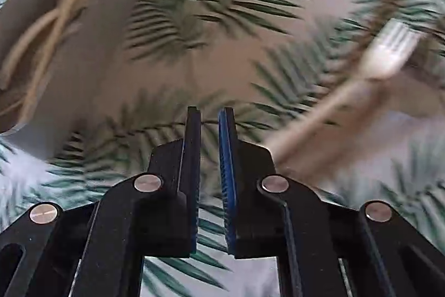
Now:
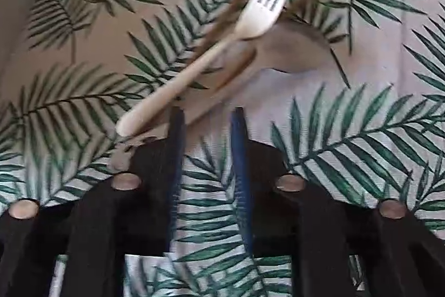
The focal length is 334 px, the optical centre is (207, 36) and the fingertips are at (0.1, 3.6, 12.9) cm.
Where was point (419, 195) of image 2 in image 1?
out of view
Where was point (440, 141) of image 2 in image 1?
out of view
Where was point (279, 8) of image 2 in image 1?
[406, 53]
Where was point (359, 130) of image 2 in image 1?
out of view
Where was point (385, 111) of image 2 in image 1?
out of view
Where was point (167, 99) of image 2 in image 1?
[306, 134]
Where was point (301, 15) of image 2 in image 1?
[417, 60]
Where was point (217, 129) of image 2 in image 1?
[348, 165]
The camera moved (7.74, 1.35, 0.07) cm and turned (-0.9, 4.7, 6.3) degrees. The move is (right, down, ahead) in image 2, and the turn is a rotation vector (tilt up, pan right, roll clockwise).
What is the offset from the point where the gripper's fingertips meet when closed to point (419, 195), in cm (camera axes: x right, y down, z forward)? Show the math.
Same point in image 1: out of view, so can't triangulate
Estimated depth ≈ 14.5 cm
Right of the camera ≈ 12.0 cm
Down from the camera ≈ 9.0 cm
Offset = (right, down, depth) - fingertips = (12.0, 9.0, 14.5) - (0.1, 3.6, 12.9) = (11.9, 5.4, 1.6) cm
Between the fingers? no
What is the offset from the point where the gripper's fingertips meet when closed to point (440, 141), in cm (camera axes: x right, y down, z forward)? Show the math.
Same point in image 1: out of view, so can't triangulate
Estimated depth ≈ 15.8 cm
Right of the camera ≈ 14.1 cm
Down from the camera ≈ 6.3 cm
Offset = (right, down, depth) - fingertips = (14.1, 6.3, 15.8) - (0.1, 3.6, 12.9) = (14.0, 2.7, 2.9) cm
Between the fingers? no
